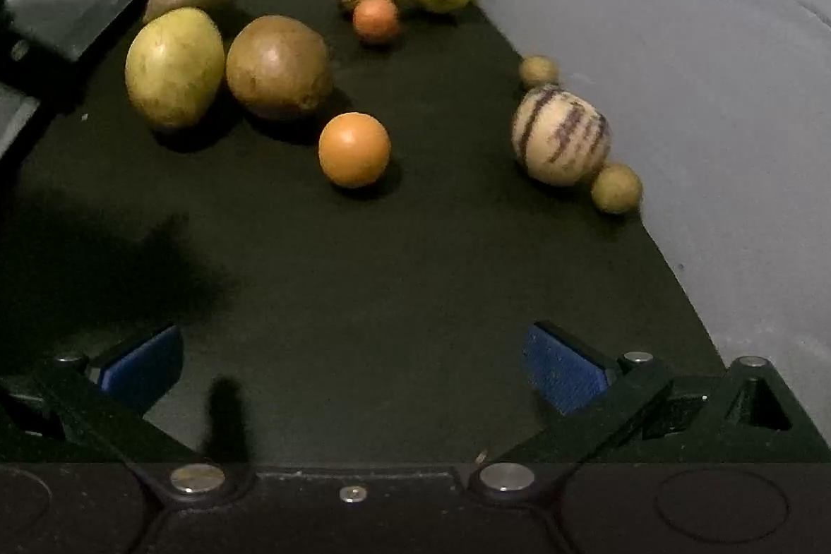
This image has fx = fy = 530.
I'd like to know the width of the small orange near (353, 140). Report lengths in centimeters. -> 3.2
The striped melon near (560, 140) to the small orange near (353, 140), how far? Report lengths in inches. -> 3.8
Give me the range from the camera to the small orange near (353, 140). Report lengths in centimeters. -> 23.0
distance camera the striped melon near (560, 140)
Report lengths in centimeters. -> 23.1
